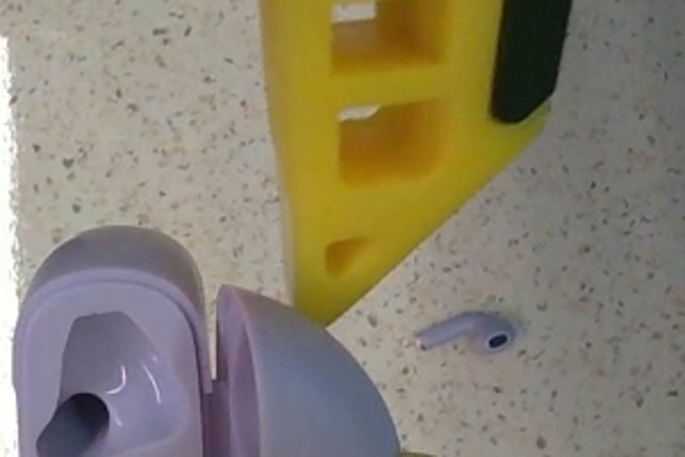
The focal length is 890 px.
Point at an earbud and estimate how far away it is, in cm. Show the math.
Location: (485, 333)
Edges: (419, 333), (515, 333)
Size in pixels = 515 − 419 = 96 px
True size ≈ 3.3 cm
Depth = focal length × true size ÷ size in pixels = 890 × 3.3 ÷ 96 = 30.6 cm
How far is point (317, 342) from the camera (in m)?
0.088
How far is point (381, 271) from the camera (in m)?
0.097
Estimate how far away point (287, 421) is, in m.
0.083
